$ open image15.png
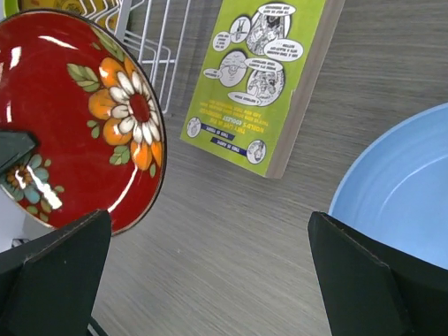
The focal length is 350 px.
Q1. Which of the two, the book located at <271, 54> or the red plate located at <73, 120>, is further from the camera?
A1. book

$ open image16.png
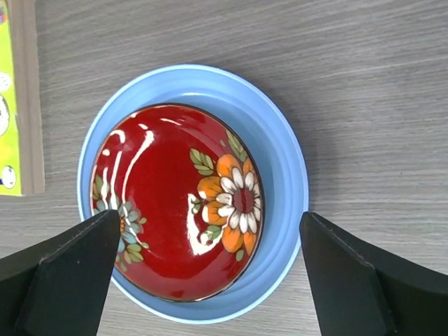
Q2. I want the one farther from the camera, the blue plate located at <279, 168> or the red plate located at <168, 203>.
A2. red plate

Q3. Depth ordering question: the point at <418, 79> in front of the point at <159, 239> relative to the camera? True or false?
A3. true

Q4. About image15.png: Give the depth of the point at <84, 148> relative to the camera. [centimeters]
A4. 24.8

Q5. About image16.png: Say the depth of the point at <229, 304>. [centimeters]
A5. 25.7

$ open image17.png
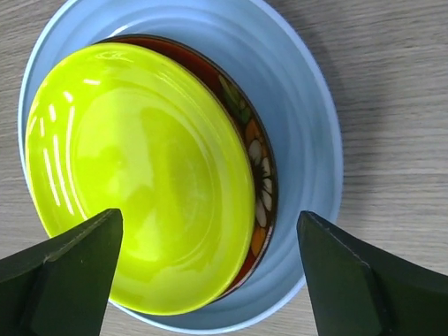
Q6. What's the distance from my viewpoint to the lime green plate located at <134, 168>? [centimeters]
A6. 18.2

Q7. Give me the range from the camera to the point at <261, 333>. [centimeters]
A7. 21.6

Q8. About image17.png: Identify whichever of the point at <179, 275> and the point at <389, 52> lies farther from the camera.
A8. point at <179, 275>

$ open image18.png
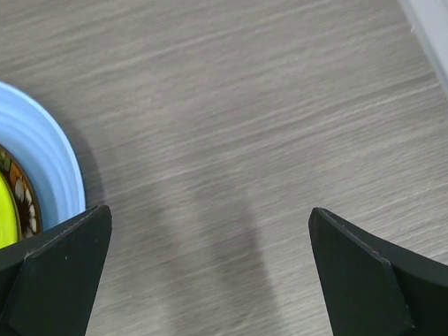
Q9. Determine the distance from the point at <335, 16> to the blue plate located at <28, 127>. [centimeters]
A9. 22.5

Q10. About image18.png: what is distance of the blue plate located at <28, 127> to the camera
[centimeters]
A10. 20.8

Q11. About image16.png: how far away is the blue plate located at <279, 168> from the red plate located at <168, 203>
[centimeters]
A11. 9.5

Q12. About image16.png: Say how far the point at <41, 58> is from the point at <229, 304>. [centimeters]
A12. 29.3

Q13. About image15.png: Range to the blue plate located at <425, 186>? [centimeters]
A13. 24.2

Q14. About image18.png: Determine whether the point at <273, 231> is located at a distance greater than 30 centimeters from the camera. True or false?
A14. false

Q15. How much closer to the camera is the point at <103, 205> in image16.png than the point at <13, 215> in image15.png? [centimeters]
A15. 44.2

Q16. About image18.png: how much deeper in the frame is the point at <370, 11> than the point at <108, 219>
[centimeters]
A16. 11.0

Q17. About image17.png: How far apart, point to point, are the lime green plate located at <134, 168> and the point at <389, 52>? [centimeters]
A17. 13.3

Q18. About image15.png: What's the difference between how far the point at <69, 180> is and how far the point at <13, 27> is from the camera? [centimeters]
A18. 4.0

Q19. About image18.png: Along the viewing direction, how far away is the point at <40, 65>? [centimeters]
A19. 24.1

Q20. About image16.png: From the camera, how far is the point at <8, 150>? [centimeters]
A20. 33.2

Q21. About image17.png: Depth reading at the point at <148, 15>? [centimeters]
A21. 17.5

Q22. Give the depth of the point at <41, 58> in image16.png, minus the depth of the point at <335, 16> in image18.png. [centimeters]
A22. 8.3

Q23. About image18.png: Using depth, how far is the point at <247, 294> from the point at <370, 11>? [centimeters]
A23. 22.0

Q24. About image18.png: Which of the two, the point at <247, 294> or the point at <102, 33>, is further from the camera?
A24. point at <102, 33>

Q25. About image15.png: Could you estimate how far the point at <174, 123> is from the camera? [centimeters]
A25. 43.4

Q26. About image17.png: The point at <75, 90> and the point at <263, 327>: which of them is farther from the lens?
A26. point at <263, 327>

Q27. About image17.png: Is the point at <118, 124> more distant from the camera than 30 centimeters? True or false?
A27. false

